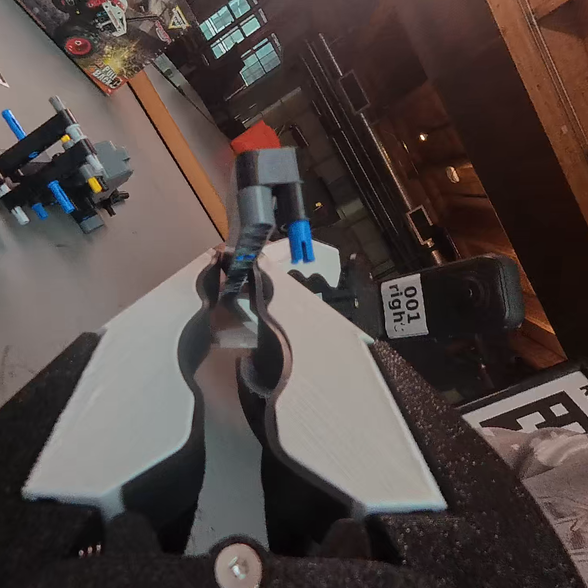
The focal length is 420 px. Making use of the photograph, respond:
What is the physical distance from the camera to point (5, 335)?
16.5 centimetres

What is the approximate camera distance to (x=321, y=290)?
23.8cm

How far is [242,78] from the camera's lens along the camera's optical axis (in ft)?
16.156

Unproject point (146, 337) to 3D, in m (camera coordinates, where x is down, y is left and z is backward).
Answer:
(0.010, 0.034, -0.092)

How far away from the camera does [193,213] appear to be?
618 mm

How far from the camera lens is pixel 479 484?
0.071 m

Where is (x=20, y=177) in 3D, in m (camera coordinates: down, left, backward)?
(-0.063, 0.149, -0.208)

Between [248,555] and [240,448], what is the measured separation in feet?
1.009

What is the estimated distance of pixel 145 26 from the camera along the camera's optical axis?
45.6cm

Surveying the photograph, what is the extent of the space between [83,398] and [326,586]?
0.052m

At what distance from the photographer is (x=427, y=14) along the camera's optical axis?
12.958 feet

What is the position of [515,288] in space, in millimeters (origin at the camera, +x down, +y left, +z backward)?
(-3, -119, -256)

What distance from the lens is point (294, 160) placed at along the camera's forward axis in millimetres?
95

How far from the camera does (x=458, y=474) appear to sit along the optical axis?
7.2 cm
